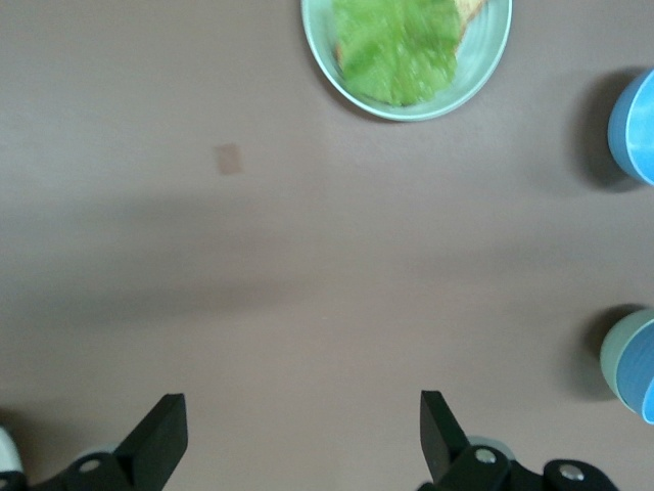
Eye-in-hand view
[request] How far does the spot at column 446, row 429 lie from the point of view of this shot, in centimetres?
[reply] The depth is 11.9 centimetres.
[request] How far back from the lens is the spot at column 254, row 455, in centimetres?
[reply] 48.6 centimetres or so.
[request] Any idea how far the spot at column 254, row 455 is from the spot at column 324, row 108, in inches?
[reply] About 16.3 inches.
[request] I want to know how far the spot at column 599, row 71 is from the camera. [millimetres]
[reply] Around 419 millimetres.
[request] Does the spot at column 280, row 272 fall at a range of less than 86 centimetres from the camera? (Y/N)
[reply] Y.
